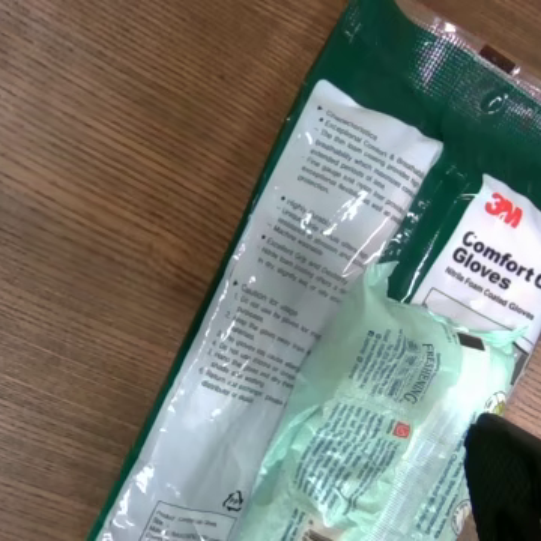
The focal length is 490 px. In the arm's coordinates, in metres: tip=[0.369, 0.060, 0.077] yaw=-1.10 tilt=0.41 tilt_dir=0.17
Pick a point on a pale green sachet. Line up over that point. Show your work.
Pale green sachet: at (404, 374)
Going straight down, the gripper lands at: (185, 346)
Offset right in the picture ≈ 0.065 m
Offset up in the picture ≈ 0.000 m
Picture right, in the arm's axes = (cos(yaw), sin(yaw)) = (cos(-1.10), sin(-1.10)) = (0.454, -0.891)
Picture up, in the arm's axes = (-sin(yaw), cos(yaw)) = (0.891, 0.454)
Move = offset right × picture right + offset up × picture up = 0.065 × (0.454, -0.891) + 0.000 × (0.891, 0.454) = (0.030, -0.058) m
Target = tip + move = (0.369, 0.060) + (0.030, -0.058) = (0.399, 0.002) m
Length of the move = √(0.030² + (-0.058)²) = 0.065 m
Already lined up (within 0.02 m)? 0.065 ≥ 0.02, so no
